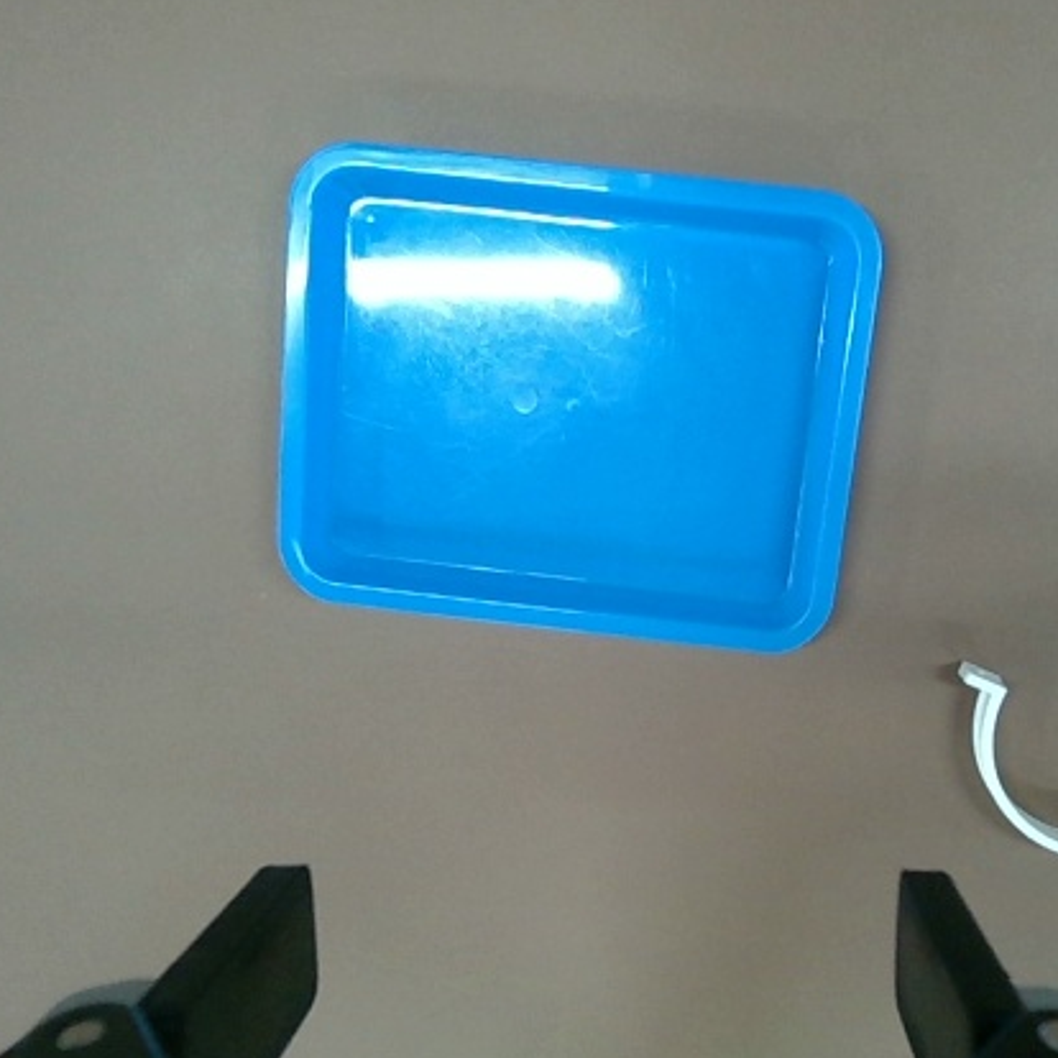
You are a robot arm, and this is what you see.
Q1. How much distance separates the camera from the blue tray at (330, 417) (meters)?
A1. 0.596 meters

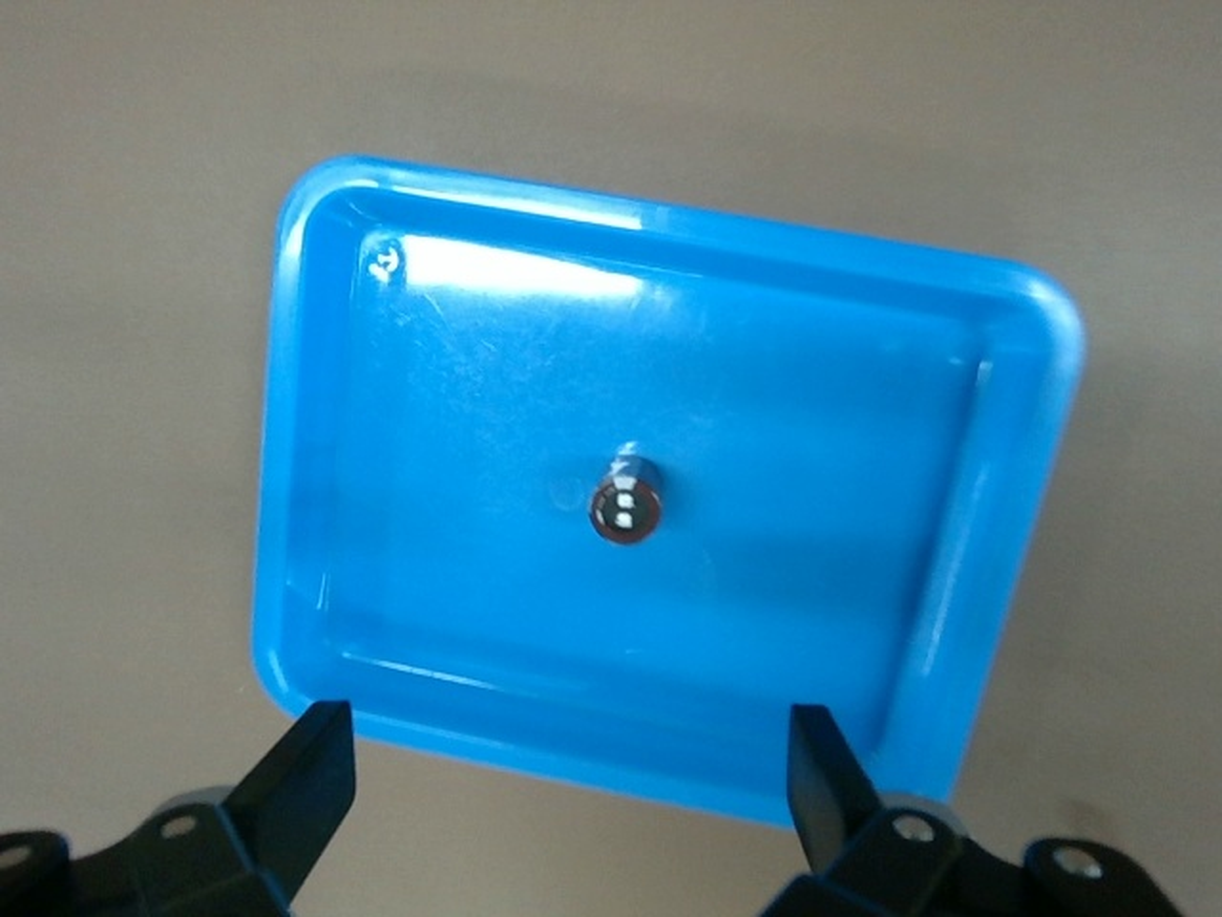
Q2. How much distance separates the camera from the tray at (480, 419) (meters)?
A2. 0.346 meters

